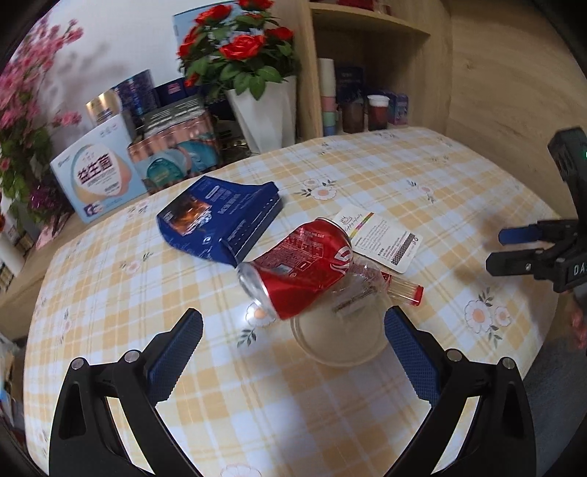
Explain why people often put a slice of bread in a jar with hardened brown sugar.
The bread gives off moisture that softens the sugar.

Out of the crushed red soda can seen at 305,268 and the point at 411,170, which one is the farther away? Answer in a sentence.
That would be the point at 411,170.

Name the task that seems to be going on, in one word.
Sorting

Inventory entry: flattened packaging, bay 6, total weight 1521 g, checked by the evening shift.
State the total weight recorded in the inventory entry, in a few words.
1521 g

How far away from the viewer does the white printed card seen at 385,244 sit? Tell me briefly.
Around 9.3 inches.

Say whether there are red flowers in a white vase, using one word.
Yes

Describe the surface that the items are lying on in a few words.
Table with a yellow checked floral covering

